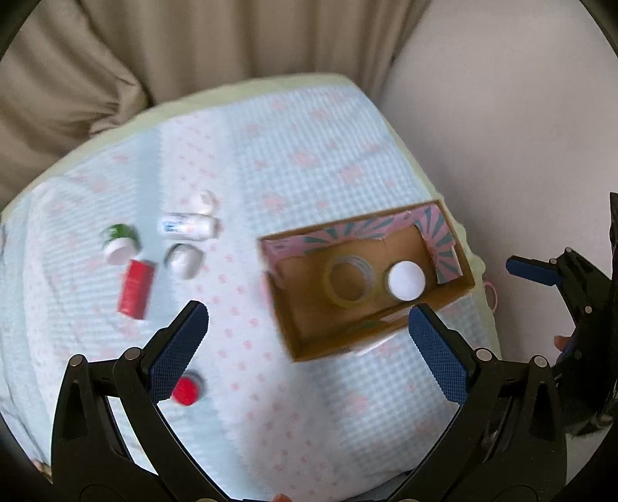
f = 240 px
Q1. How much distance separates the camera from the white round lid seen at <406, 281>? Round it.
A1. The depth is 0.37 m.

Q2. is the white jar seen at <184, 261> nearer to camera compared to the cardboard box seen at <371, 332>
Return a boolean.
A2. false

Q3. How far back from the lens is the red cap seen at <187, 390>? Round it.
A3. Maybe 0.29 m.

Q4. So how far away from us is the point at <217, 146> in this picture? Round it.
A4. Maybe 0.47 m.

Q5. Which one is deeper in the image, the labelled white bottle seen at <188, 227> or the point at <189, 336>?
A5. That would be the labelled white bottle seen at <188, 227>.

